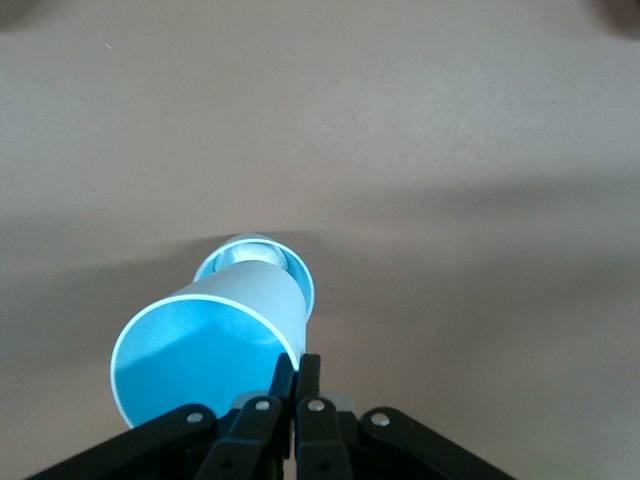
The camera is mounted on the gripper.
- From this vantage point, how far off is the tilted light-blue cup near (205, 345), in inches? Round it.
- 8 in
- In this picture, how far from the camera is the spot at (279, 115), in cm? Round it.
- 30 cm
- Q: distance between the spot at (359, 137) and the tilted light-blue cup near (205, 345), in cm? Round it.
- 21 cm
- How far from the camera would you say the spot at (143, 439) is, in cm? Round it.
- 10 cm
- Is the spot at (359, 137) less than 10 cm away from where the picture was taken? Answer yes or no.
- no
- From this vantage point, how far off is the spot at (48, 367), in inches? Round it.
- 12 in
